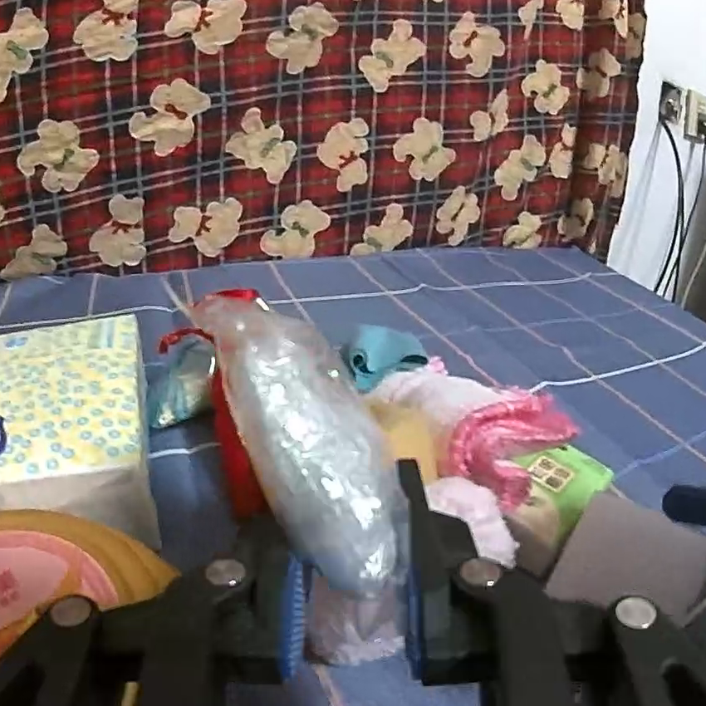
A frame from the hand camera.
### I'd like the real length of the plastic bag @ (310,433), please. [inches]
Estimated 2.2 in.

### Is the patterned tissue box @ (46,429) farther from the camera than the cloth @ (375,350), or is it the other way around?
The cloth, I'd say.

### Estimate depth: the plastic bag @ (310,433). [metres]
I'd say 0.084 m.

